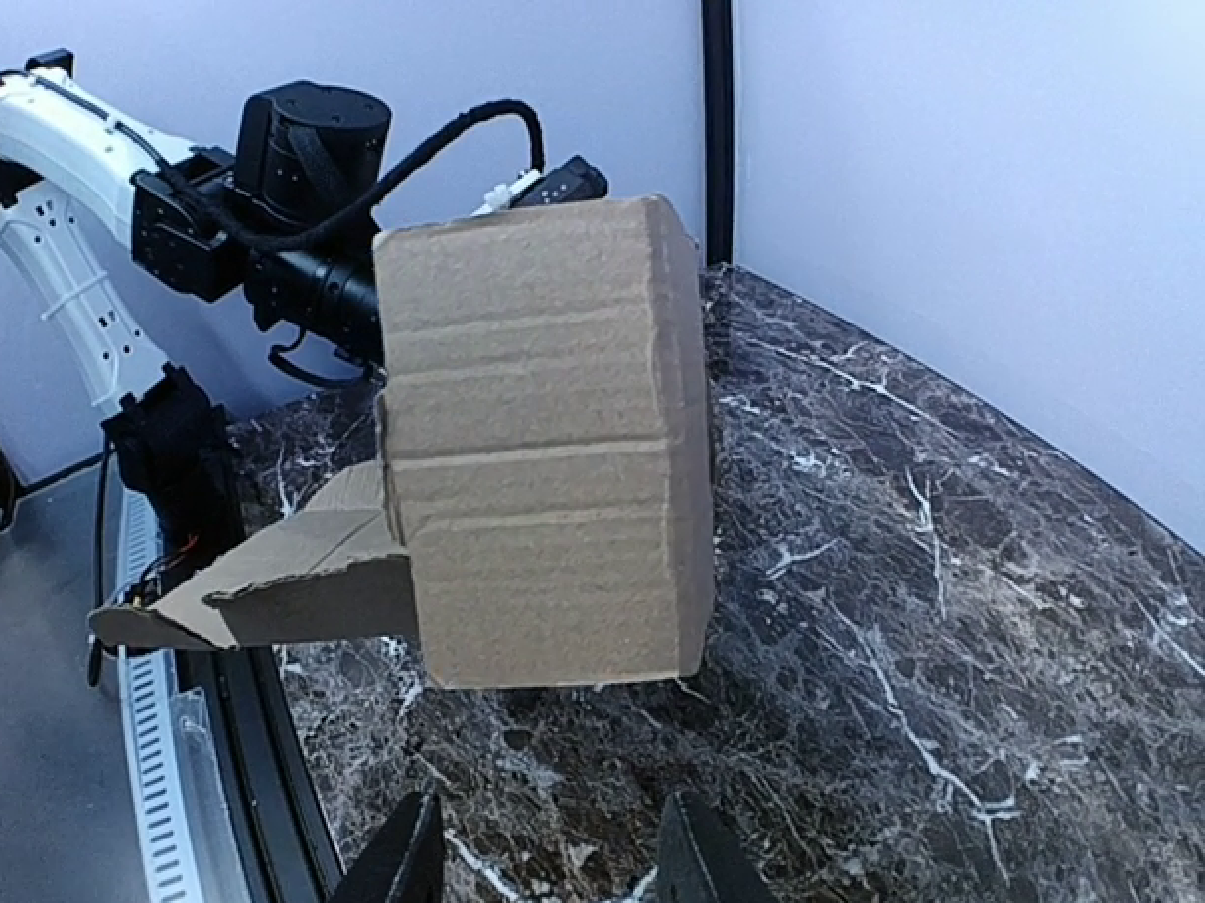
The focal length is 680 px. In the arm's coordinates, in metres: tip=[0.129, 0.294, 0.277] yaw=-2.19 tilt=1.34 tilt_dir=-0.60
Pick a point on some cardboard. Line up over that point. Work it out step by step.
Cardboard: pixel (527, 526)
Where the gripper would land: below the image
Gap right in the image ≈ -0.003 m
Gap up in the image ≈ 0.046 m
Image right, in the arm's axes = (cos(yaw), sin(yaw)) = (cos(-2.19), sin(-2.19)) = (-0.580, -0.814)
Image up, in the arm's axes = (-sin(yaw), cos(yaw)) = (0.814, -0.580)
Move = gap right × image right + gap up × image up = -0.003 × (-0.580, -0.814) + 0.046 × (0.814, -0.580) = (0.039, -0.024) m
New position = tip + move = (0.129, 0.294) + (0.039, -0.024) = (0.168, 0.270) m
Length of the move = √(0.039² + (-0.024)²) = 0.046 m
Lined up before the move (within 0.02 m)? 0.046 ≥ 0.02, so no
